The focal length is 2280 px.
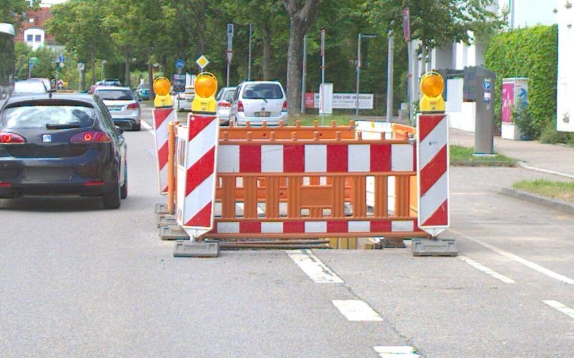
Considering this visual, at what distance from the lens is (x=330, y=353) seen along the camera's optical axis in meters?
13.2

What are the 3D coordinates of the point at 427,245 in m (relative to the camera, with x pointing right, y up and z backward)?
(1.37, -0.64, -22.31)

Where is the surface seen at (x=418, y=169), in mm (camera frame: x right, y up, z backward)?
(1206, 94, -21018)

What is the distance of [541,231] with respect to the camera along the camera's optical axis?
24.6 meters

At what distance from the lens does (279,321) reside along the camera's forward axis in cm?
1511

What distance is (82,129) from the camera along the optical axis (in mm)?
27203

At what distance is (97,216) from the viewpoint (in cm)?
2681

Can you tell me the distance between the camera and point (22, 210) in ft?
92.0

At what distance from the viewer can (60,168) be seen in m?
27.2

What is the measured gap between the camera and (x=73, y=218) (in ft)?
87.2

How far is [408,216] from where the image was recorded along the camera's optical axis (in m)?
25.2
